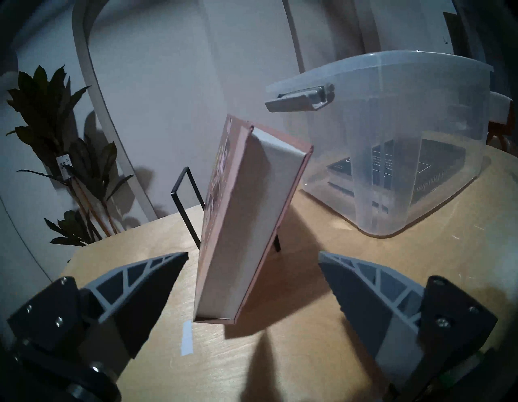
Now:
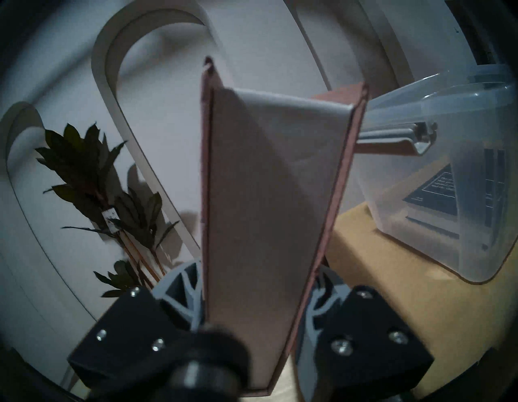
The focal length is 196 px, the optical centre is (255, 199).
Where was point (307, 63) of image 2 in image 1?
[283, 38]
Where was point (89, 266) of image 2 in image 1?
[40, 212]
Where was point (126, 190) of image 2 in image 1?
[82, 137]
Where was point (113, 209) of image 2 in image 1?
[67, 155]
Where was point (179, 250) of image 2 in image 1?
[130, 205]
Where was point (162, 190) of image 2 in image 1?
[118, 140]
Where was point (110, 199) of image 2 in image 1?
[66, 144]
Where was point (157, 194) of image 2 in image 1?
[113, 144]
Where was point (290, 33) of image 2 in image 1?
[273, 5]
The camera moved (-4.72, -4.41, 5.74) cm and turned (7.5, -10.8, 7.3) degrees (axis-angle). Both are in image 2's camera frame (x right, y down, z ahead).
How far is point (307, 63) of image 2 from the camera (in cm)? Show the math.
Same point in image 1: (283, 38)
Lens distortion: too large to triangulate
Estimated depth ≈ 115.2 cm
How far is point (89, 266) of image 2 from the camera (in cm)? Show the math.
Same point in image 1: (40, 212)
Lens distortion: too large to triangulate
Estimated depth ≈ 138.7 cm
